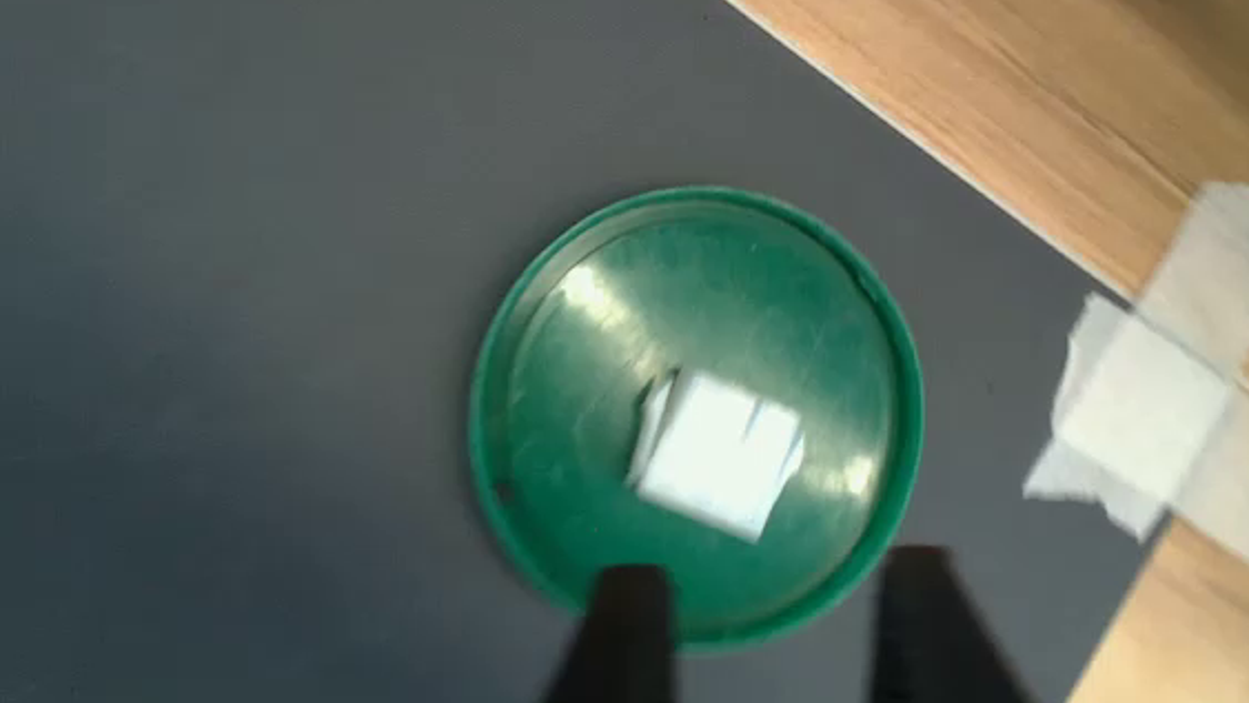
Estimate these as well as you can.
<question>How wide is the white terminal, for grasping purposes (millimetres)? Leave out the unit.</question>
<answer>28</answer>
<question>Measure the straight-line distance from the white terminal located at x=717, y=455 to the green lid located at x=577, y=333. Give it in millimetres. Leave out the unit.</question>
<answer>34</answer>
